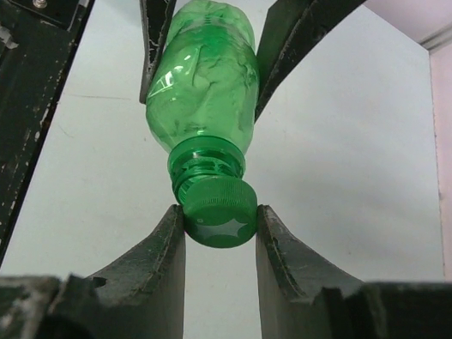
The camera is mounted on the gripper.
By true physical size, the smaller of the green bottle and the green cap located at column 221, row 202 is the green cap.
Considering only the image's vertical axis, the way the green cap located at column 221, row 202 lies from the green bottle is down.
